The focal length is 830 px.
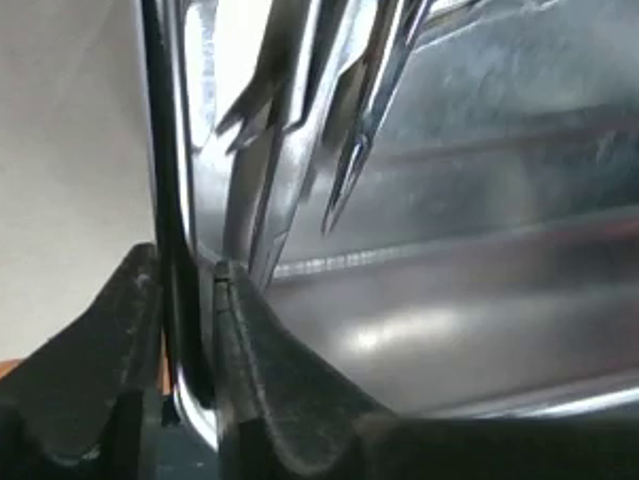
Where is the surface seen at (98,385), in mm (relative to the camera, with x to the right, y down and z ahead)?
(-23, 15, 86)

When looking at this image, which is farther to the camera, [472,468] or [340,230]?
[340,230]

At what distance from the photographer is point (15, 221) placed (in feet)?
0.55

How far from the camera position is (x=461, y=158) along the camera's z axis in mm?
181

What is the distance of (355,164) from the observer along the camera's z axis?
0.17 meters

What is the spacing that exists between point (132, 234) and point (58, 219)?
17 millimetres

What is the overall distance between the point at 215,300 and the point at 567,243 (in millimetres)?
101

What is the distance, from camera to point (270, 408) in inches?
3.21

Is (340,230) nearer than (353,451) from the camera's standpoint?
No

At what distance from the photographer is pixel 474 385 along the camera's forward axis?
184mm

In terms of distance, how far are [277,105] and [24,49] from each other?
0.05m

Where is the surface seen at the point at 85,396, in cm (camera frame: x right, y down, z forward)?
(-2.4, 1.6, 8.2)

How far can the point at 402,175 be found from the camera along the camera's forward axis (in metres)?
0.18

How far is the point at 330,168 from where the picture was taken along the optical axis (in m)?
0.17

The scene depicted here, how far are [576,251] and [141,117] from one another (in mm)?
104

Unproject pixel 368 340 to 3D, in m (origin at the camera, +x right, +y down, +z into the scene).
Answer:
(0.010, 0.021, 0.182)

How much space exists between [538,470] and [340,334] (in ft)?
0.48

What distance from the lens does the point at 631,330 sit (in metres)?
0.20

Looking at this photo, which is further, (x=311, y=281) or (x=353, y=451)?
(x=311, y=281)

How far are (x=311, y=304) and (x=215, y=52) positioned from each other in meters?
0.06

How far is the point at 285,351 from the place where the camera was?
0.327 feet
